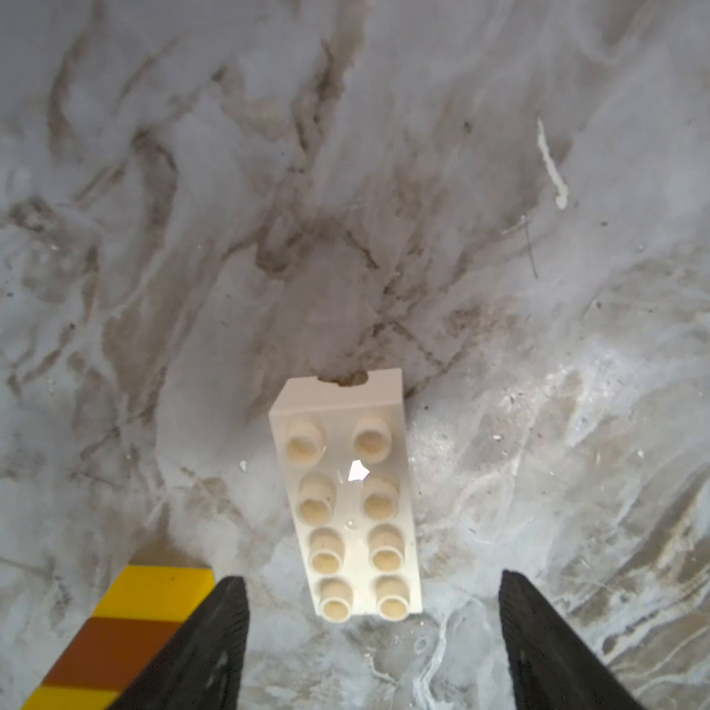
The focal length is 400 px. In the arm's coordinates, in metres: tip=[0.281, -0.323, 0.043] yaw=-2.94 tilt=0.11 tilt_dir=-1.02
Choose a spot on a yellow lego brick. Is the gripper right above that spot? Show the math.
Yellow lego brick: pixel (150, 593)
Going straight down, the gripper lands at: (375, 563)
Error right in the picture ≈ -0.076 m
Error up in the picture ≈ -0.030 m
Picture right, in the arm's axes = (cos(yaw), sin(yaw)) = (cos(-2.94), sin(-2.94)) = (-0.980, -0.200)
Picture up, in the arm's axes = (-sin(yaw), cos(yaw)) = (0.200, -0.980)
Move = error right × picture right + error up × picture up = -0.076 × (-0.980, -0.200) + (-0.030) × (0.200, -0.980) = (0.068, 0.045) m
Target = tip + move = (0.281, -0.323) + (0.068, 0.045) = (0.349, -0.278) m
Distance to move = √(0.068² + 0.045²) = 0.082 m
Lined up (within 0.02 m)? 0.082 ≥ 0.02, so no
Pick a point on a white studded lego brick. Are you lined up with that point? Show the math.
White studded lego brick: pixel (339, 427)
Going straight down, the gripper lands at: (375, 563)
Error right in the picture ≈ -0.009 m
Error up in the picture ≈ 0.036 m
Picture right, in the arm's axes = (cos(yaw), sin(yaw)) = (cos(-2.94), sin(-2.94)) = (-0.980, -0.200)
Picture up, in the arm's axes = (-sin(yaw), cos(yaw)) = (0.200, -0.980)
Move = error right × picture right + error up × picture up = -0.009 × (-0.980, -0.200) + 0.036 × (0.200, -0.980) = (0.016, -0.033) m
Target = tip + move = (0.281, -0.323) + (0.016, -0.033) = (0.297, -0.356) m
Distance to move = √(0.016² + (-0.033)²) = 0.037 m
Lined up (within 0.02 m)? 0.037 ≥ 0.02, so no
